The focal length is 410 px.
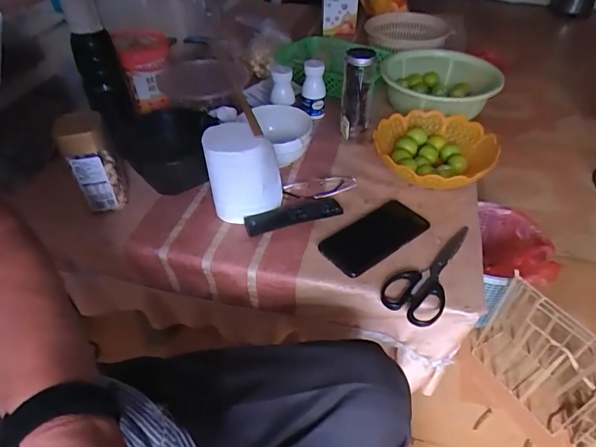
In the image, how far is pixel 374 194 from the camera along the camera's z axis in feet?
2.228

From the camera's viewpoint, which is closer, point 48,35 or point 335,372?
point 335,372

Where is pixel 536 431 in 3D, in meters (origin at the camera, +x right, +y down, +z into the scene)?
(0.468, 0.408, 0.815)

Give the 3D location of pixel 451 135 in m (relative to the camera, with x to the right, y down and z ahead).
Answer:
(0.275, -0.158, 0.746)

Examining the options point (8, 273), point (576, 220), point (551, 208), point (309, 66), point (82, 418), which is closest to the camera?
point (82, 418)

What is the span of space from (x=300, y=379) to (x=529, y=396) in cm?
70.6

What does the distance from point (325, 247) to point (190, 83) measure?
0.458 meters

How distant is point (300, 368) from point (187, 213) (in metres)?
0.339

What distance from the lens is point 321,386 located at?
382mm

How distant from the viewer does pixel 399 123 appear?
743 millimetres

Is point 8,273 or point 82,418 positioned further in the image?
point 8,273

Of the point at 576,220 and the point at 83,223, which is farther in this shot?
the point at 576,220

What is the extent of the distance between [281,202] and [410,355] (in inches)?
11.63

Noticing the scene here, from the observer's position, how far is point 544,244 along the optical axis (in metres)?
0.856

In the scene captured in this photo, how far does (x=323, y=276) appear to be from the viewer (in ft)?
1.816

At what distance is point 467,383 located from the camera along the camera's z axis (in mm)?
869

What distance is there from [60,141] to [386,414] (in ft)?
1.710

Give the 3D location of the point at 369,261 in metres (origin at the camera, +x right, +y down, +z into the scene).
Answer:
(0.097, 0.052, 0.562)

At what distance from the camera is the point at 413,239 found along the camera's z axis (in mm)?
594

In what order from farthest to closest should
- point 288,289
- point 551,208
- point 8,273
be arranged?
point 551,208 → point 288,289 → point 8,273

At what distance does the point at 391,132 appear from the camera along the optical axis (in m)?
0.756

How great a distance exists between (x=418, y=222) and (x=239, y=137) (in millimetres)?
289

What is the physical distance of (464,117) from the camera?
0.728m
